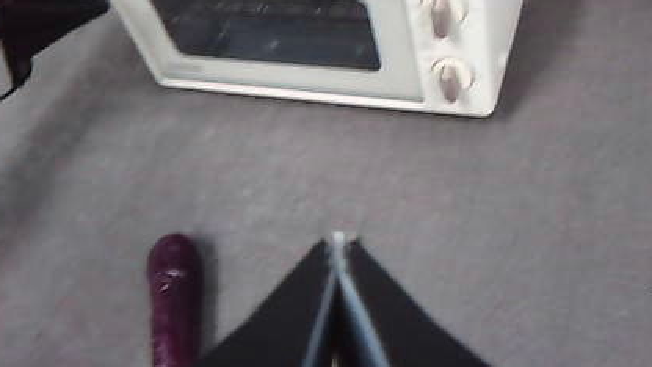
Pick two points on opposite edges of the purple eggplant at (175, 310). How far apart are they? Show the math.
True size ≈ 3.9 cm
Endpoints: (152, 310), (201, 310)
Size in pixels = 201 - 152 = 49 px
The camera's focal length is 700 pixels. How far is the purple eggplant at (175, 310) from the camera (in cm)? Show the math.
Depth = focal length × true size / size in pixels = 700 × 3.9 / 49 = 55.7 cm
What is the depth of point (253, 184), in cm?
68.0
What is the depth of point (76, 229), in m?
0.687
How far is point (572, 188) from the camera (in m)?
0.604
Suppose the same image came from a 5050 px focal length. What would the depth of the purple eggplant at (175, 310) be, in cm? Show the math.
Depth = focal length × true size / size in pixels = 5050 × 3.9 / 49 = 401.9 cm
